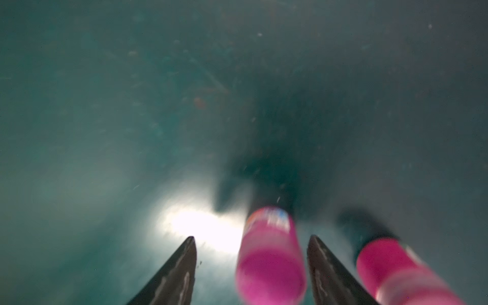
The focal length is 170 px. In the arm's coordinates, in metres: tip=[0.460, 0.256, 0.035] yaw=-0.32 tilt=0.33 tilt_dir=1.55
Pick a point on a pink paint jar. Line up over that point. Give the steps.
Pink paint jar: at (270, 253)
Going straight down, the gripper lands at: (249, 246)
Offset right in the image: about 0.010 m
Offset up in the image: about 0.010 m (measured parallel to the ground, though from here the point appears below the landing spot)
Image right, in the arm's axes = (cos(yaw), sin(yaw)) = (cos(-0.32), sin(-0.32)) = (0.949, -0.315)
Image up, in the arm's axes = (-sin(yaw), cos(yaw)) = (0.315, 0.949)
Move = offset right * image right + offset up * image up = 0.010 * (0.949, -0.315) + 0.010 * (0.315, 0.949) = (0.013, 0.006) m
Target = tip + move = (0.460, 0.256) + (0.013, 0.006) = (0.473, 0.262) m
Distance to move = sqrt(0.013^2 + 0.006^2) = 0.014 m
Lined up already (within 0.02 m)? 0.014 < 0.02, so yes
